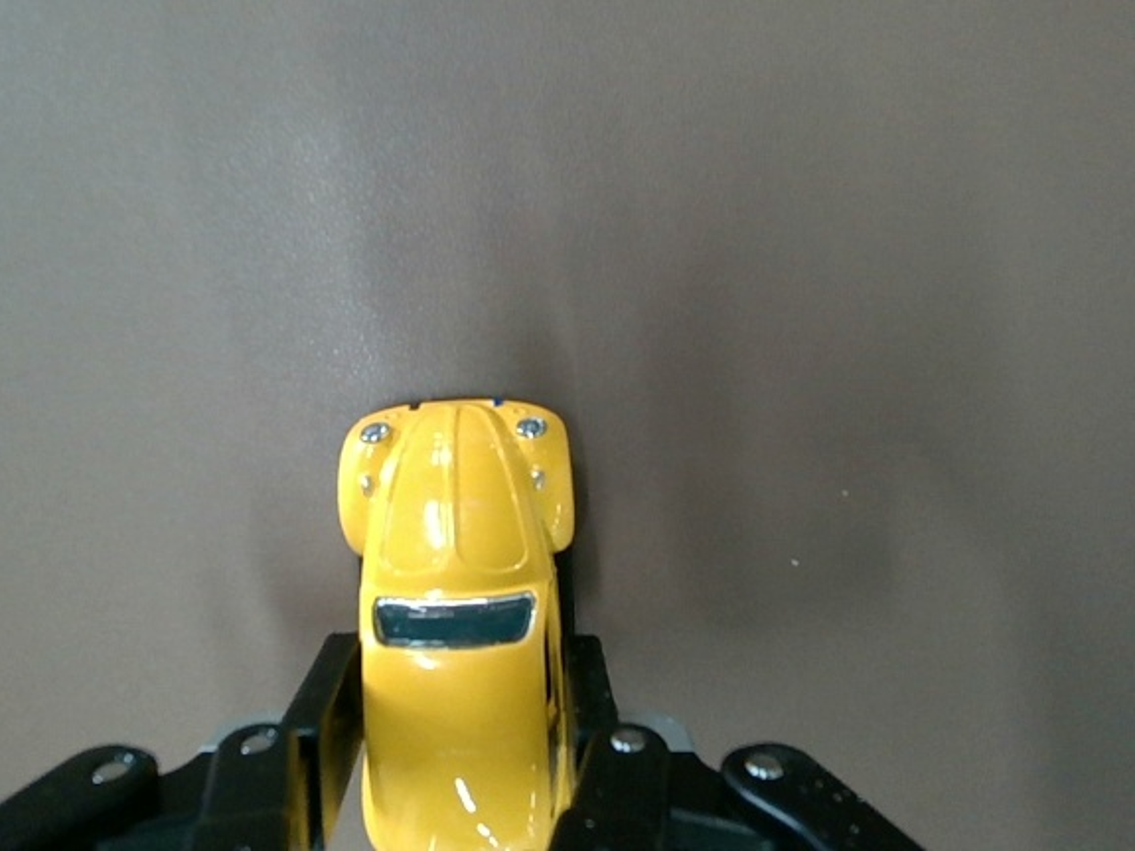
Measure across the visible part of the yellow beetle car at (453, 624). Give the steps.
Real span: about 3.6 cm
Opposite edges: (360, 624), (559, 624)
Apparent span = 559 - 360 = 199 px
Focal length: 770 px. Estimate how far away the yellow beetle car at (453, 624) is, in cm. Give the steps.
Distance from the camera = focal length * real span / apparent span = 770 * 3.6 / 199 = 13.9 cm
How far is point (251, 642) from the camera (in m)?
0.173
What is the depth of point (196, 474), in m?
0.169
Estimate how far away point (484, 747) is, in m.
0.132
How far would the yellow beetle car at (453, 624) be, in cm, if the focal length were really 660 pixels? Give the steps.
Distance from the camera = focal length * real span / apparent span = 660 * 3.6 / 199 = 11.9 cm
